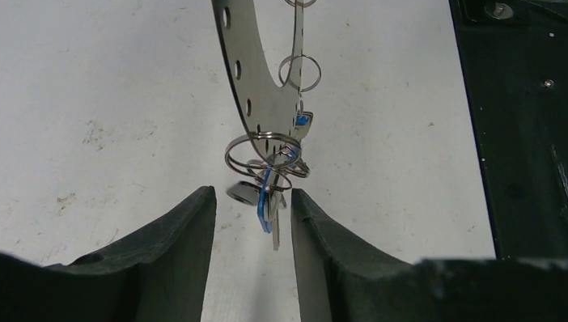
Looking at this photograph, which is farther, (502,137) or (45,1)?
(45,1)

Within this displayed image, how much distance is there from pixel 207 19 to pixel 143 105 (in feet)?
0.447

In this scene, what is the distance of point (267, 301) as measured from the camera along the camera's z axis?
254 mm

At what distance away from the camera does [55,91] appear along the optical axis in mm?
343

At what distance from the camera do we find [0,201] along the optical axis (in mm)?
283

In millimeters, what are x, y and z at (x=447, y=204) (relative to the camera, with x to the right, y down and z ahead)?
(134, 35, 295)

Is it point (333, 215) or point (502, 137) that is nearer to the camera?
point (333, 215)

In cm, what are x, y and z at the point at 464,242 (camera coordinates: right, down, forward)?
(14.0, 6.3, 28.0)

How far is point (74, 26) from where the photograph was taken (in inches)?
15.39

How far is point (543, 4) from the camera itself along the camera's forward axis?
412 millimetres

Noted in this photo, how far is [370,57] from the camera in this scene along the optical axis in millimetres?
374

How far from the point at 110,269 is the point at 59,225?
267 millimetres

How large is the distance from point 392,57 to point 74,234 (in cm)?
34.5

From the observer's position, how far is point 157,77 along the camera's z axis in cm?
35.5

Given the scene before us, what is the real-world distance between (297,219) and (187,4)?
381 millimetres

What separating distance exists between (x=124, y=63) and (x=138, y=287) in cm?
36.0

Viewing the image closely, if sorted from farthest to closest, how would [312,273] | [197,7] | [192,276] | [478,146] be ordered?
[197,7] → [478,146] → [192,276] → [312,273]

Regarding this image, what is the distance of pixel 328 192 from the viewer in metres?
0.297

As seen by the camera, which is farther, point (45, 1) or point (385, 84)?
point (45, 1)

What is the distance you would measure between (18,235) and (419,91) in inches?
15.04

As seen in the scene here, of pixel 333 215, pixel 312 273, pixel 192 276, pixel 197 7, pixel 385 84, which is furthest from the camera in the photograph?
pixel 197 7

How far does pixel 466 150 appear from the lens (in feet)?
1.052

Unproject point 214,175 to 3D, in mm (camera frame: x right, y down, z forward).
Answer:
(-60, 13, 302)
